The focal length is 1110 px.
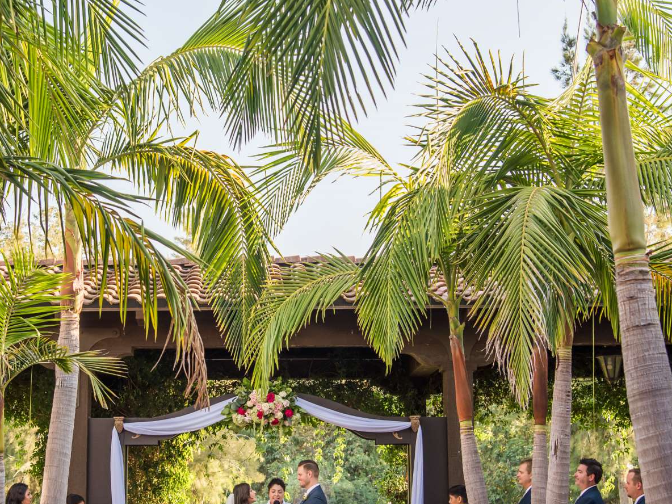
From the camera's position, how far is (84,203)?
5.47 m

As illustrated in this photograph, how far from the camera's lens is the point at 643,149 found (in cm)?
760

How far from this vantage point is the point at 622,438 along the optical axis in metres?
16.0

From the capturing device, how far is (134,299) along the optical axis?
11175 millimetres

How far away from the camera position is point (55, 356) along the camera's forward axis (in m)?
7.87

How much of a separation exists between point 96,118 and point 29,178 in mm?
2343

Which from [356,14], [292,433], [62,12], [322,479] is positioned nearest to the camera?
[356,14]

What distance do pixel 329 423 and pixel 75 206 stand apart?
694cm

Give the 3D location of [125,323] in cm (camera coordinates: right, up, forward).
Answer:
(-219, -74, 1142)

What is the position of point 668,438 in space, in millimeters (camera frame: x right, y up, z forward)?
(1219, -689, 4182)

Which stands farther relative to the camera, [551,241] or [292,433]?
[292,433]

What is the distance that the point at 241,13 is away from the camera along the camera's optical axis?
12.2 ft

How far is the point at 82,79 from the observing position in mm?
6773

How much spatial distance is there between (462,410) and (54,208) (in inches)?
147

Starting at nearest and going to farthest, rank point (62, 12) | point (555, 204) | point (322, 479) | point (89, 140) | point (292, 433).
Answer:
1. point (62, 12)
2. point (555, 204)
3. point (89, 140)
4. point (292, 433)
5. point (322, 479)

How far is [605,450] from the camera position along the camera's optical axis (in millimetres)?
18980

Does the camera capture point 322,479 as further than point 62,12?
Yes

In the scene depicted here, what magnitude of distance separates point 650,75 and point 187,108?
348 centimetres

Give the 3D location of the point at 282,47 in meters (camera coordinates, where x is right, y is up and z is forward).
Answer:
(-0.18, 0.68, 3.76)

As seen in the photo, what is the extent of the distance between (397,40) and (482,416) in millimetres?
10966

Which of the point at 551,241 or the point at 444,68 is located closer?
the point at 551,241

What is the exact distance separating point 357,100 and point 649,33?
5.56m

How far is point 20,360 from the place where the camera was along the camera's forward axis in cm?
874
